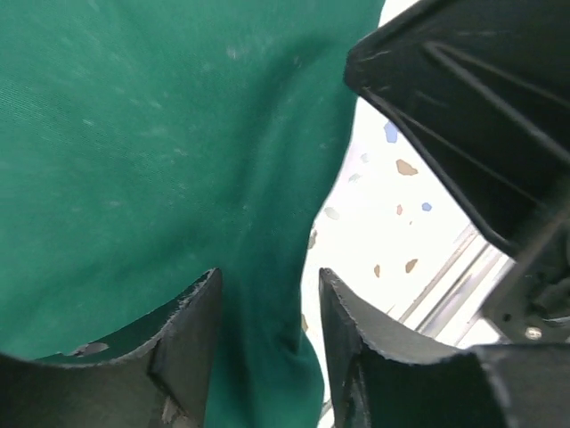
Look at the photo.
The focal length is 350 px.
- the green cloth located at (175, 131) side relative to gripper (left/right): left
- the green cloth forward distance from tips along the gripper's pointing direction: 2.0 inches
